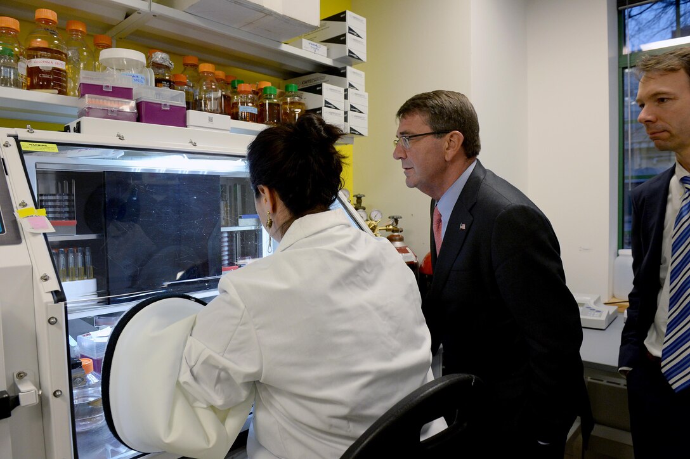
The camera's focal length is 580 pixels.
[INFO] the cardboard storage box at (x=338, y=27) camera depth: 149 centimetres.
